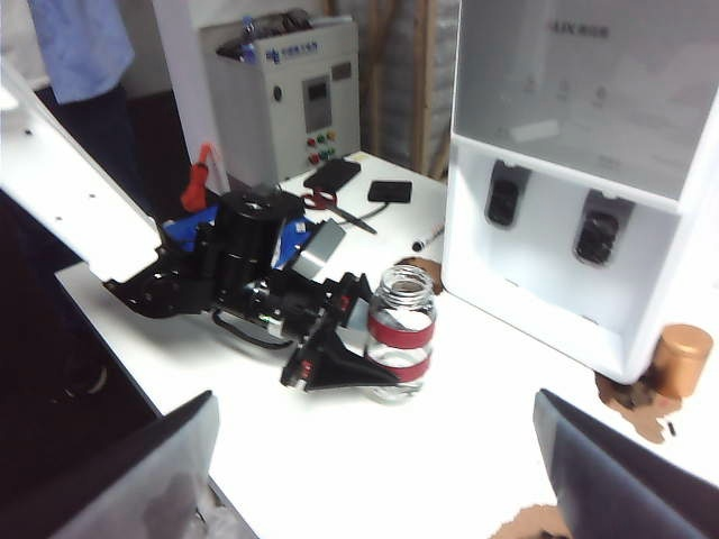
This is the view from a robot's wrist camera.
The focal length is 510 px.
Compute the norm of the vector from point 375,248 to point 673,111. Report lengths in m.
0.457 metres
distance camera point 375,248
Report lengths in m.
0.777 metres
From the camera, how far is point 673,111 in m?
0.382 metres
What's the 3D distance point 224,426 to point 624,330 in m?
0.434 metres
